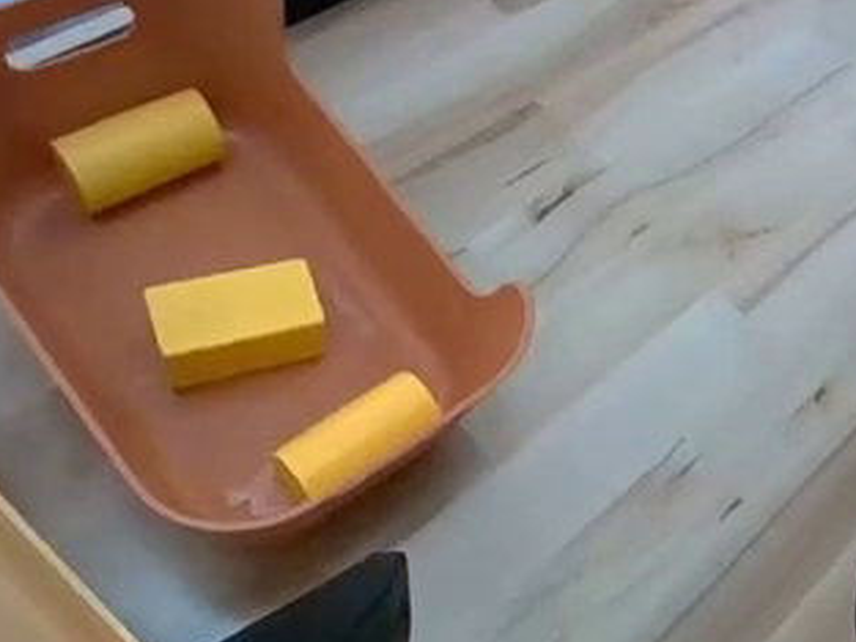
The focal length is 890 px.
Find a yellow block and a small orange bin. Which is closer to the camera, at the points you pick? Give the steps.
Yellow block: pixel (240, 319), depth ~ 33.0 cm
Small orange bin: pixel (294, 198), depth ~ 38.2 cm
Comparison: 33.0 < 38.2
Answer: yellow block
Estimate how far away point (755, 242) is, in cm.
45.1
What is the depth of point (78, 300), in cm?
34.6
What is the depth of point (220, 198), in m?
0.375
